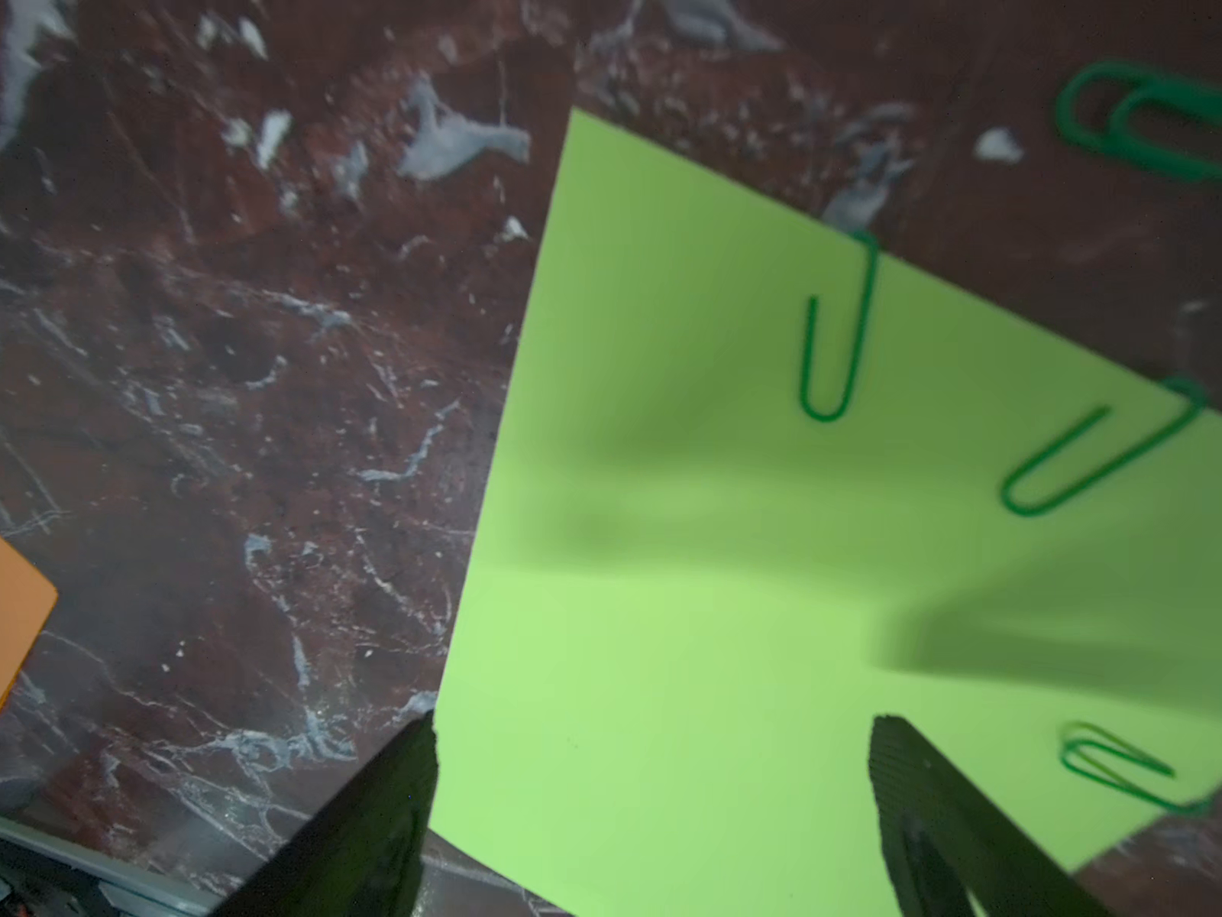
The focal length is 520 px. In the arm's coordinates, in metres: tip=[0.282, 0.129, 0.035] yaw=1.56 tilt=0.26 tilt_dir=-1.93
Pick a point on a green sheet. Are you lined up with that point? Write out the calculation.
Green sheet: pixel (743, 578)
Going straight down, the gripper lands at: (682, 642)
Offset right in the image ≈ 0.013 m
Offset up in the image ≈ 0.020 m
Image right, in the arm's axes = (cos(yaw), sin(yaw)) = (cos(1.56), sin(1.56)) = (0.011, 1.000)
Image up, in the arm's axes = (-sin(yaw), cos(yaw)) = (-1.000, 0.011)
Move = offset right × image right + offset up × image up = 0.013 × (0.011, 1.000) + 0.020 × (-1.000, 0.011) = (-0.020, 0.013) m
Target = tip + move = (0.282, 0.129) + (-0.020, 0.013) = (0.262, 0.142) m
Distance to move = √((-0.020)² + 0.013²) = 0.024 m
Lined up (within 0.02 m)? 0.024 ≥ 0.02, so no
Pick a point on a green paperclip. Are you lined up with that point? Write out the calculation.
Green paperclip: pixel (1165, 90)
Going straight down, the gripper lands at: (682, 642)
Offset right in the image ≈ 0.060 m
Offset up in the image ≈ 0.098 m
Image right, in the arm's axes = (cos(yaw), sin(yaw)) = (cos(1.56), sin(1.56)) = (0.011, 1.000)
Image up, in the arm's axes = (-sin(yaw), cos(yaw)) = (-1.000, 0.011)
Move = offset right × image right + offset up × image up = 0.060 × (0.011, 1.000) + 0.098 × (-1.000, 0.011) = (-0.097, 0.061) m
Target = tip + move = (0.282, 0.129) + (-0.097, 0.061) = (0.185, 0.190) m
Distance to move = √((-0.097)² + 0.061²) = 0.115 m
Lined up (within 0.02 m)? 0.115 ≥ 0.02, so no
